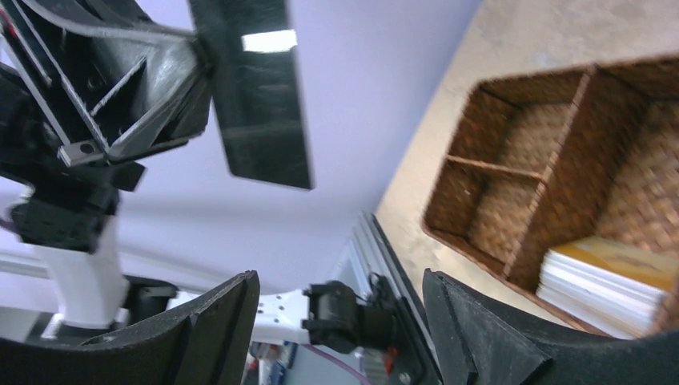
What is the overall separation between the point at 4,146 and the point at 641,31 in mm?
530

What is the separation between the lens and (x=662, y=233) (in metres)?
0.264

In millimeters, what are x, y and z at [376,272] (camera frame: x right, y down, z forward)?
(59, 142, 655)

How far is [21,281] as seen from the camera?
0.905 m

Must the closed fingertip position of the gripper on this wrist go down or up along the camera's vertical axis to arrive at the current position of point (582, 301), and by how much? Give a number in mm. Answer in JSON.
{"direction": "down", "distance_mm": 42}

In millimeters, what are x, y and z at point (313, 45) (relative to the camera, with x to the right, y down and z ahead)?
(-56, -261, 598)

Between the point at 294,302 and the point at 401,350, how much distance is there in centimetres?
17.3

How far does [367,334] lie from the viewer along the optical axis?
513 mm

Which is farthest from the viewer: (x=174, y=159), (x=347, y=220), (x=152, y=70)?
(x=347, y=220)

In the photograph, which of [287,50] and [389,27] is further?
[389,27]

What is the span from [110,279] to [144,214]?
333 mm

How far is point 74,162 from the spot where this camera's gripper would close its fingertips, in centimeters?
15.6

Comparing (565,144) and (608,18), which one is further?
(608,18)

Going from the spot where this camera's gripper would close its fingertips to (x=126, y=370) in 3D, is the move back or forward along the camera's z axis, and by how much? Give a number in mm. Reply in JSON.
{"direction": "back", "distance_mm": 90}

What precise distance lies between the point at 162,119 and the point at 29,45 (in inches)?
3.12

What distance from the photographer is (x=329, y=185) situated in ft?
2.412

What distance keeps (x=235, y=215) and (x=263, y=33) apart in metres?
0.638

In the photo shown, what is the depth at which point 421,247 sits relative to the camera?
1.830 feet

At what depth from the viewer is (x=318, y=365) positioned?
2.576ft

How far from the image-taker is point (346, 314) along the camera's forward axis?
0.489 meters

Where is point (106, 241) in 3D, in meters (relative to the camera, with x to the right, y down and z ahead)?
(-0.235, 0.044, 0.337)

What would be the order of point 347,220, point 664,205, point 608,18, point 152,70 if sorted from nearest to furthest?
point 152,70, point 664,205, point 608,18, point 347,220

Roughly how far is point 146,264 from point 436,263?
614 mm

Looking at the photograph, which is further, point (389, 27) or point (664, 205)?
point (389, 27)

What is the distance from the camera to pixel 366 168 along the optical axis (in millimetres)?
728

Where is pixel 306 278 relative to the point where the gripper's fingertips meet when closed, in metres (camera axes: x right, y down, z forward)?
(-0.094, 0.164, 0.703)

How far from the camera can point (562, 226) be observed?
0.976 ft
